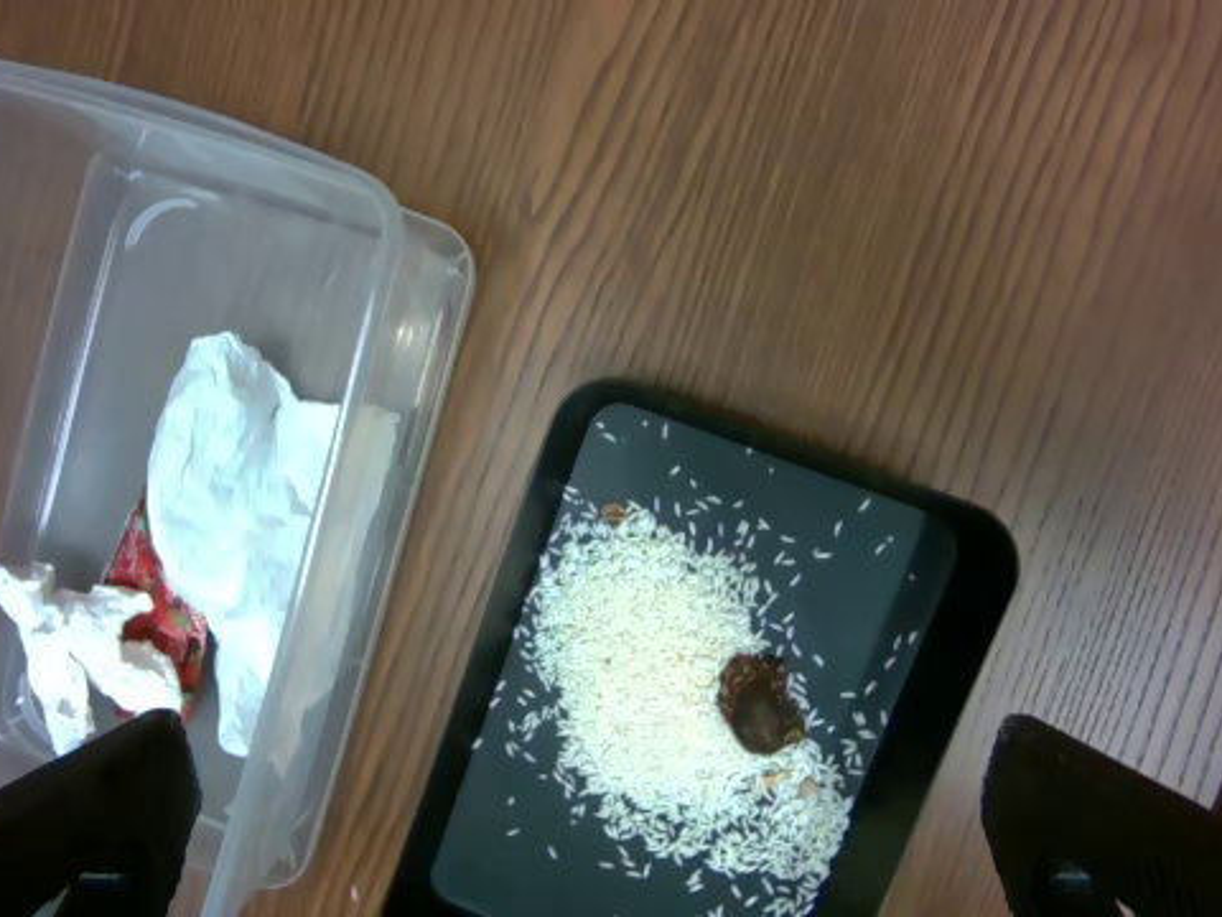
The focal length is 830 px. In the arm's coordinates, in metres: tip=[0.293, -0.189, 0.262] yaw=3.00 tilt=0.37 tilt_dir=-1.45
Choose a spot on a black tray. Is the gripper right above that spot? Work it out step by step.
Black tray: pixel (938, 574)
Spot straight below the gripper: (651, 491)
Error right in the image ~ 0.122 m
Error up in the image ~ -0.033 m
Image right, in the arm's axes = (cos(yaw), sin(yaw)) = (cos(3.00), sin(3.00)) = (-0.990, 0.141)
Image up, in the arm's axes = (-sin(yaw), cos(yaw)) = (-0.141, -0.990)
Move = error right * image right + error up * image up = 0.122 * (-0.990, 0.141) + (-0.033) * (-0.141, -0.990) = (-0.116, 0.050) m
Target = tip + move = (0.293, -0.189) + (-0.116, 0.050) = (0.177, -0.139) m
Distance to move = sqrt((-0.116)**2 + 0.050**2) = 0.126 m
Lined up (within 0.02 m)? 0.126 >= 0.02, so no
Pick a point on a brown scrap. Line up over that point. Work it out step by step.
Brown scrap: pixel (759, 706)
Spot straight below the gripper: (651, 491)
Error right in the image ~ 0.048 m
Error up in the image ~ -0.092 m
Image right, in the arm's axes = (cos(yaw), sin(yaw)) = (cos(3.00), sin(3.00)) = (-0.990, 0.141)
Image up, in the arm's axes = (-sin(yaw), cos(yaw)) = (-0.141, -0.990)
Move = error right * image right + error up * image up = 0.048 * (-0.990, 0.141) + (-0.092) * (-0.141, -0.990) = (-0.035, 0.098) m
Target = tip + move = (0.293, -0.189) + (-0.035, 0.098) = (0.258, -0.091) m
Distance to move = sqrt((-0.035)**2 + 0.098**2) = 0.104 m
Lined up already (within 0.02 m)? 0.104 >= 0.02, so no
